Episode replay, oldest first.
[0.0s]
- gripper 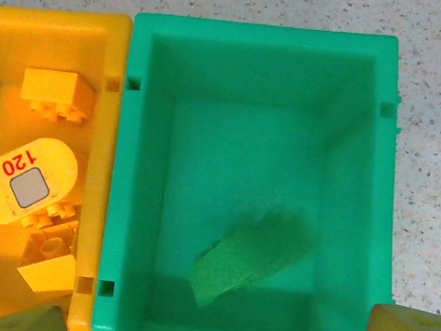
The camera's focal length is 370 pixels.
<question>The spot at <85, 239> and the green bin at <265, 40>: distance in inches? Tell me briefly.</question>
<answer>Around 4.6 inches, point to point.</answer>
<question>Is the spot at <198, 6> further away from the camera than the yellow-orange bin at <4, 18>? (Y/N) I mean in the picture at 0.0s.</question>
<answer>Y</answer>
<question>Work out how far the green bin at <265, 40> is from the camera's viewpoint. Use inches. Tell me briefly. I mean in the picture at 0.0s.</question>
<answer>Roughly 6.6 inches.</answer>
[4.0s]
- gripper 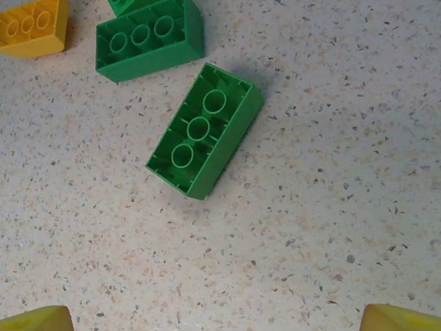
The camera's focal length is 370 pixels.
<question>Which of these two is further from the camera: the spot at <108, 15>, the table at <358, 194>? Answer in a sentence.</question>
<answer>It would be the spot at <108, 15>.</answer>
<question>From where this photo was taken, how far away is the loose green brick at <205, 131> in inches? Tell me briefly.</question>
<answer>Estimated at 7.7 inches.</answer>
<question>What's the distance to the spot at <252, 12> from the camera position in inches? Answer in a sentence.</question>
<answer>It's 8.4 inches away.</answer>
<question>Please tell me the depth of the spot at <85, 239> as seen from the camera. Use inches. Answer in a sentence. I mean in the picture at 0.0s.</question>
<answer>I'd estimate 5.9 inches.</answer>
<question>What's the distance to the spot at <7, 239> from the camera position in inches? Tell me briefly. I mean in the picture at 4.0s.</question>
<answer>Close to 10.2 inches.</answer>
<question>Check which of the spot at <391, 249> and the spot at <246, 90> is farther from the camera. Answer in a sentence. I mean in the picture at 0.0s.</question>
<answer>The spot at <246, 90> is farther.</answer>
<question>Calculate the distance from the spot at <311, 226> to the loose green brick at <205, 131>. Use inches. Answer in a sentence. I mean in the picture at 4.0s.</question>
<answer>It's about 2.9 inches.</answer>
